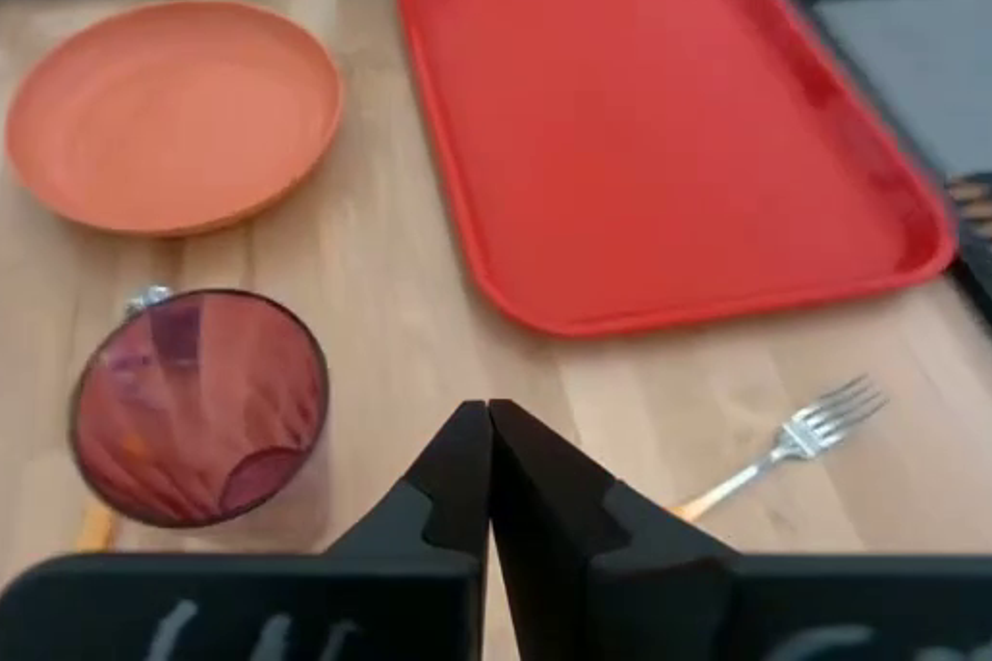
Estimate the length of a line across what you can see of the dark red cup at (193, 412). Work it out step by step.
Real size ≈ 8.6 cm
Opposite edges: (106, 500), (291, 315)
Size in the image = √((291 - 106)² + (500 - 315)²) = 262 px
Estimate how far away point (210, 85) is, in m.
0.504
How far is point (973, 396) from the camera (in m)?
0.391
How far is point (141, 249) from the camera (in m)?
0.425
